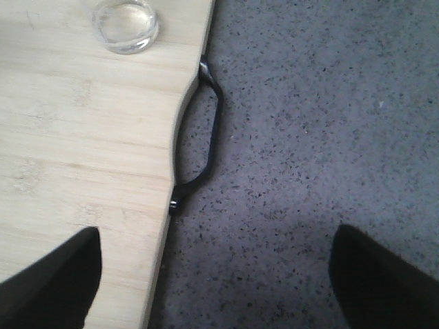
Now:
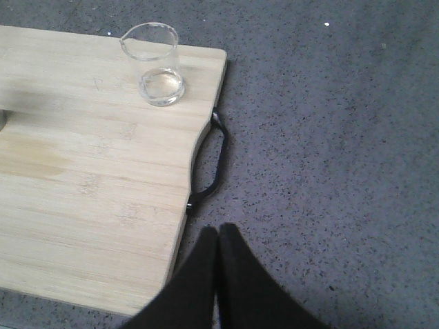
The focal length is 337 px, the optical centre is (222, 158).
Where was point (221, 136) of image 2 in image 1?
[213, 98]
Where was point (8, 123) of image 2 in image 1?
out of view
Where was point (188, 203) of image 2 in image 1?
[172, 200]
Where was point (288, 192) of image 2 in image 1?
[307, 177]
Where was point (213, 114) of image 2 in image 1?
[201, 65]
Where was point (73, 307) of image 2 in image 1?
out of view
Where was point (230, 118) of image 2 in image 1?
[225, 71]
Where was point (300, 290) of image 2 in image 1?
[326, 314]
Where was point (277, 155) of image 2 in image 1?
[290, 124]
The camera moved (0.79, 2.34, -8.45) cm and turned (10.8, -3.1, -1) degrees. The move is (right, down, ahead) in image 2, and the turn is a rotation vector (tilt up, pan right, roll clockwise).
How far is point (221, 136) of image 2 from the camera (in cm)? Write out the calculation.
Same point in image 1: (213, 98)
Lens distortion: small
Corrected for the turn = (213, 98) rotated by (-10.8, 3.1, 1) degrees = (232, 162)
Shift in y = 162 - 136 = 26 px
Pixels from centre = 162 - 158 = 4 px
Depth = (focal length · move down - pixels from centre · move ahead) / shift = (337 · 2.34 - 4 · (-8.45)) / 26 = (788.58 - (-33.8)) / 26 = 822.38 / 26 = 31.6 cm
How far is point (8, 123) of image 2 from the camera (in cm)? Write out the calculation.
Same point in image 1: out of view, so can't triangulate
Estimated depth ≈ 31.6 cm
